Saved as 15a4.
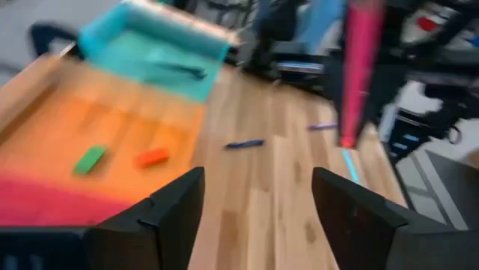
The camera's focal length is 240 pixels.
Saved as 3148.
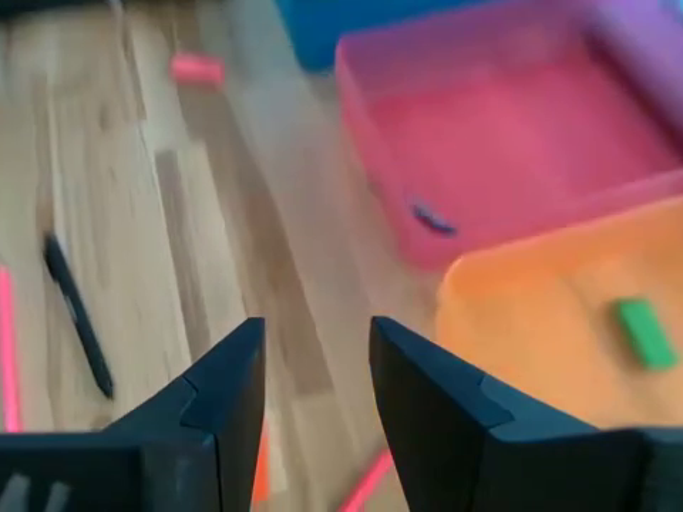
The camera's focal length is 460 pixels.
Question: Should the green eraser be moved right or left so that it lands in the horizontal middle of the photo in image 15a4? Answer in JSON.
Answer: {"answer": "right"}

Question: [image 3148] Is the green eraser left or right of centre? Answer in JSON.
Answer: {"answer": "right"}

